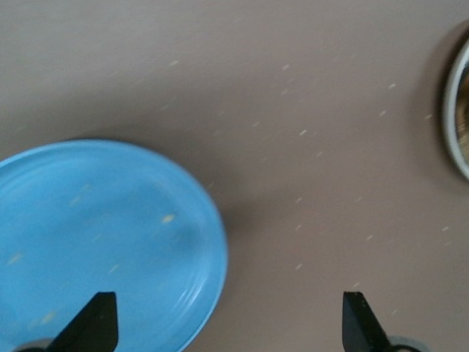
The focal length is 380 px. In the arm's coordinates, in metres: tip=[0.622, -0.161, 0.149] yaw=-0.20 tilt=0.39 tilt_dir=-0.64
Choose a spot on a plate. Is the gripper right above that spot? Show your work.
Plate: at (71, 220)
Going straight down, the gripper lands at: (176, 193)
Gap right in the image ≈ -0.077 m
Gap up in the image ≈ -0.012 m
Image right, in the arm's axes = (cos(yaw), sin(yaw)) = (cos(-0.20), sin(-0.20)) = (0.980, -0.199)
Image up, in the arm's axes = (-sin(yaw), cos(yaw)) = (0.199, 0.980)
Move = gap right × image right + gap up × image up = -0.077 × (0.980, -0.199) + (-0.012) × (0.199, 0.980) = (-0.078, 0.004) m
New position = tip + move = (0.622, -0.161) + (-0.078, 0.004) = (0.544, -0.157) m
Length of the move = √((-0.078)² + 0.004²) = 0.078 m
Lined up (within 0.02 m)? 0.078 ≥ 0.02, so no
